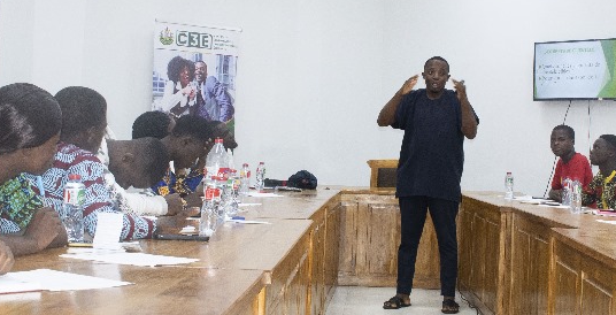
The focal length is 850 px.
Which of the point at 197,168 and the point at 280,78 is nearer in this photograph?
the point at 197,168

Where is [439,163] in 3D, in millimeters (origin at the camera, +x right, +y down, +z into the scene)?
(777, 37, 4999)

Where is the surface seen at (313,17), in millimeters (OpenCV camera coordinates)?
(51, -1184, 7370)

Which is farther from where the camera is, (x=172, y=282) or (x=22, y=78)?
(x=22, y=78)

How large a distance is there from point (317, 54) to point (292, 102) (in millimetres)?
481

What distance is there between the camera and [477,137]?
24.3 ft

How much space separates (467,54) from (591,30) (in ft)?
3.58

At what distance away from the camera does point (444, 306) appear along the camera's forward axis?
5.17m

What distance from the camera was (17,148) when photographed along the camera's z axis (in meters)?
2.31

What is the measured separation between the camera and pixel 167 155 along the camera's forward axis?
417cm

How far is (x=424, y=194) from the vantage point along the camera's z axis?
16.5 feet

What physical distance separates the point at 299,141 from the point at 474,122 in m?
2.50

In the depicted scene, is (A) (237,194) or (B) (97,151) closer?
(B) (97,151)

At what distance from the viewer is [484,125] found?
737 cm

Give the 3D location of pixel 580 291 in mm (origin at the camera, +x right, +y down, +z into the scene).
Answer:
(909, 445, 2770)

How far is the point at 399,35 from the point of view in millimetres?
7678

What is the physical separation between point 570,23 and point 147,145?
4.22m

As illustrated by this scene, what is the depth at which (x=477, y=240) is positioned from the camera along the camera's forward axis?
17.5 feet

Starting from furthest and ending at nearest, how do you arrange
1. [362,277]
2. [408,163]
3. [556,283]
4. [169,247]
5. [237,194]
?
[362,277] > [408,163] > [237,194] > [556,283] > [169,247]

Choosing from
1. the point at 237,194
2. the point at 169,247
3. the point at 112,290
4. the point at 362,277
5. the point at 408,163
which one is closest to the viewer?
the point at 112,290

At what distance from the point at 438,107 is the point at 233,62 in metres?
2.45

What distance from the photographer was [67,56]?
6170mm

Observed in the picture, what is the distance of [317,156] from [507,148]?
1625 mm
